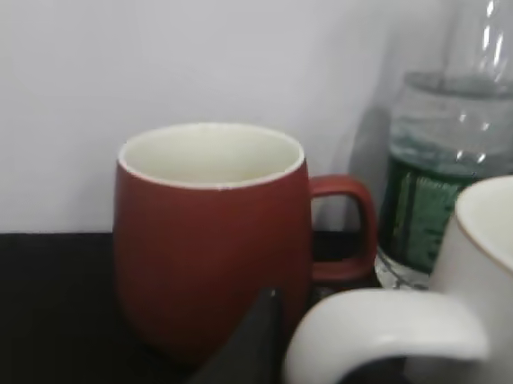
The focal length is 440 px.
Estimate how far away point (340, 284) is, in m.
0.210
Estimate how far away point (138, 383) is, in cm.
16.2
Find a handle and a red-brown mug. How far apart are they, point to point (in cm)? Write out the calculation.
Handle: pixel (358, 266), depth ≈ 20.5 cm
Red-brown mug: pixel (214, 226), depth ≈ 14.4 cm
Gap across the image ≈ 6.1 cm
Depth gap = 20.5 - 14.4 = 6.1 cm
Distance = sqrt(gap across the image^2 + depth gap^2) = sqrt(6.1^2 + 6.1^2) = 8.6 cm
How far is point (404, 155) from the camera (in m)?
0.190
